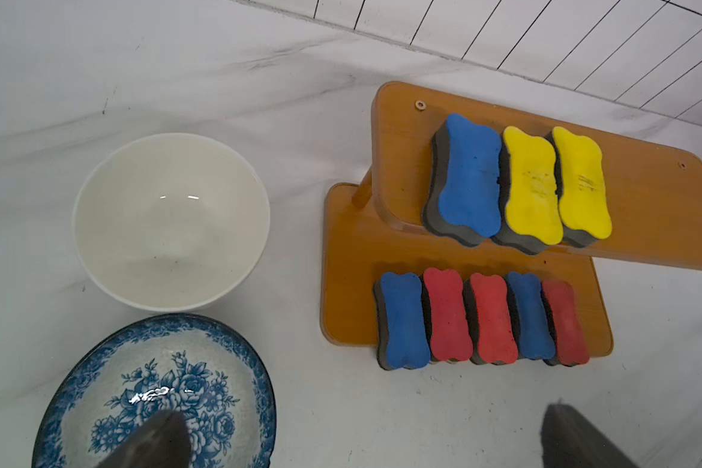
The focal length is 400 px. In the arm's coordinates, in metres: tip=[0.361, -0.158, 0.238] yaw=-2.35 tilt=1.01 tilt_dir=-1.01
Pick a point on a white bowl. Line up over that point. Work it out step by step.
White bowl: pixel (171, 211)
Where the gripper would land: (251, 429)
Offset right in the picture ≈ -0.074 m
Offset up in the picture ≈ 0.139 m
Picture right, in the arm's axes = (cos(yaw), sin(yaw)) = (cos(-2.35), sin(-2.35)) = (-0.703, -0.711)
Picture up, in the arm's axes = (-sin(yaw), cos(yaw)) = (0.711, -0.703)
Move = offset right * picture right + offset up * picture up = -0.074 * (-0.703, -0.711) + 0.139 * (0.711, -0.703) = (0.151, -0.045) m
New position = tip + move = (0.361, -0.158) + (0.151, -0.045) = (0.512, -0.203) m
Length of the move = sqrt(0.151^2 + (-0.045)^2) = 0.158 m
Lined up before the move (within 0.02 m)? 0.158 >= 0.02, so no
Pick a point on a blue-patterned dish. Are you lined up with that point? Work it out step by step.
Blue-patterned dish: pixel (174, 361)
Where the gripper would land: (251, 429)
Offset right in the picture ≈ -0.051 m
Offset up in the picture ≈ 0.036 m
Picture right, in the arm's axes = (cos(yaw), sin(yaw)) = (cos(-2.35), sin(-2.35)) = (-0.703, -0.711)
Picture up, in the arm's axes = (-sin(yaw), cos(yaw)) = (0.711, -0.703)
Move = offset right * picture right + offset up * picture up = -0.051 * (-0.703, -0.711) + 0.036 * (0.711, -0.703) = (0.061, 0.011) m
New position = tip + move = (0.361, -0.158) + (0.061, 0.011) = (0.422, -0.147) m
Length of the move = sqrt(0.061^2 + 0.011^2) = 0.062 m
Lined up (within 0.02 m)? 0.062 >= 0.02, so no
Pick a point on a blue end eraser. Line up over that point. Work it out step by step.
Blue end eraser: pixel (534, 341)
Where the gripper would land: (251, 429)
Offset right in the picture ≈ 0.227 m
Offset up in the picture ≈ 0.062 m
Picture right, in the arm's axes = (cos(yaw), sin(yaw)) = (cos(-2.35), sin(-2.35)) = (-0.703, -0.711)
Picture up, in the arm's axes = (-sin(yaw), cos(yaw)) = (0.711, -0.703)
Move = offset right * picture right + offset up * picture up = 0.227 * (-0.703, -0.711) + 0.062 * (0.711, -0.703) = (-0.115, -0.205) m
New position = tip + move = (0.361, -0.158) + (-0.115, -0.205) = (0.246, -0.363) m
Length of the move = sqrt((-0.115)^2 + (-0.205)^2) = 0.235 m
Lined up before the move (within 0.02 m)? 0.235 >= 0.02, so no
